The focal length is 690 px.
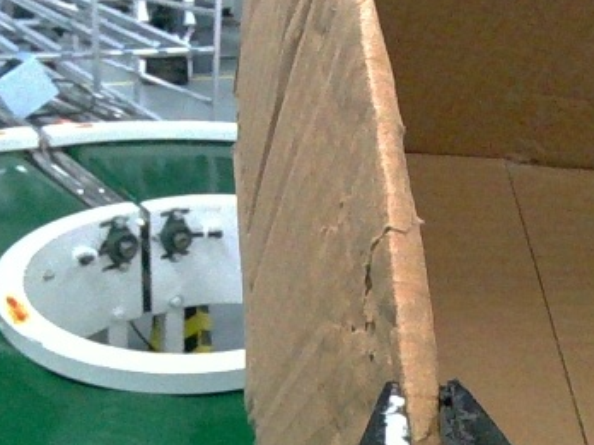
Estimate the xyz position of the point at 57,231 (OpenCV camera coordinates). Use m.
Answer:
(-0.382, 0.015, 1.153)

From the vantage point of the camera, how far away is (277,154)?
198mm

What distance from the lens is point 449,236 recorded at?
34.5 centimetres

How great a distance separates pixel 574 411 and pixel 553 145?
5.73 inches

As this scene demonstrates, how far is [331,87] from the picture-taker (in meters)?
0.142

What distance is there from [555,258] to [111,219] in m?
0.992

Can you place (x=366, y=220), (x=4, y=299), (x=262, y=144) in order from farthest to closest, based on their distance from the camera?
(x=4, y=299) → (x=262, y=144) → (x=366, y=220)

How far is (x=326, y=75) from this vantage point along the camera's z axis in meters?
0.146

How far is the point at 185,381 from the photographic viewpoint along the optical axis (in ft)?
2.720

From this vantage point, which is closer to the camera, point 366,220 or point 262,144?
point 366,220

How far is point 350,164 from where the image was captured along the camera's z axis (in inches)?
4.88

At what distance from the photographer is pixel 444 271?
1.094 feet

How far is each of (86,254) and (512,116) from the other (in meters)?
0.973

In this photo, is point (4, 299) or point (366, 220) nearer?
point (366, 220)

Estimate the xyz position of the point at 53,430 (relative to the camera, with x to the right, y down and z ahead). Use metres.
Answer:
(-0.263, 0.228, 0.771)

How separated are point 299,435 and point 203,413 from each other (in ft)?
2.231

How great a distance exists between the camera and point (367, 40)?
4.92 inches

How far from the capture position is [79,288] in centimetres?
119.1

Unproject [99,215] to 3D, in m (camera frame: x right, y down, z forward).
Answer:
(-0.335, -0.011, 1.227)

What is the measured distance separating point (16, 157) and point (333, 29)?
61.27 inches

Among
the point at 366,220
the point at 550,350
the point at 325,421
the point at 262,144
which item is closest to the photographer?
the point at 366,220

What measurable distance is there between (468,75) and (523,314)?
0.389 ft
